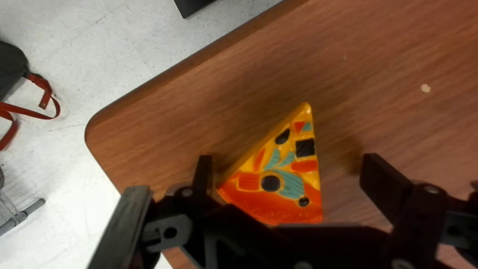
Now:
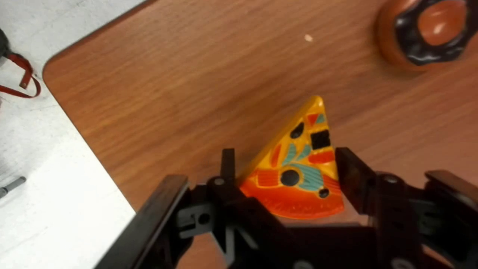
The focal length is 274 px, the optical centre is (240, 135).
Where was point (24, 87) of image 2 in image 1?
[44, 107]
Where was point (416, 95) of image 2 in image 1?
out of view
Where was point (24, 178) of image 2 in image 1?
[43, 200]
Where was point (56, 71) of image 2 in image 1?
[103, 132]
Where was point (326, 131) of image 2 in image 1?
moved
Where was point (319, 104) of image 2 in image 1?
moved
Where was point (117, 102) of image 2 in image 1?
[178, 168]
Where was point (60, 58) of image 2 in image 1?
[108, 117]
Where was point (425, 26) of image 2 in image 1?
out of view
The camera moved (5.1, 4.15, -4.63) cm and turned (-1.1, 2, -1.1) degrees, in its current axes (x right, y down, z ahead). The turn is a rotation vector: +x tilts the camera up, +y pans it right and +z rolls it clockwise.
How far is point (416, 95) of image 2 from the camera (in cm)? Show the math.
Match in image 1: out of view, so can't triangulate
Depth by eye ≈ 21.4 cm
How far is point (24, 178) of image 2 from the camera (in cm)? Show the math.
Match in image 1: (43, 200)
Lens distortion: small
With the camera's turn undone = (43, 200) rotated by (1.1, -2, 1.1) degrees = (28, 192)
Parallax in y = 192 - 178 = 14 px
Pixels from centre = 192 - 135 = 57 px
Depth = (focal length × move down - pixels from centre × move ahead) / parallax = (274 × 4.15 - 57 × (-4.63)) / 14 = (1137.1 - (-263.91)) / 14 = 1401.01 / 14 = 100.1 cm
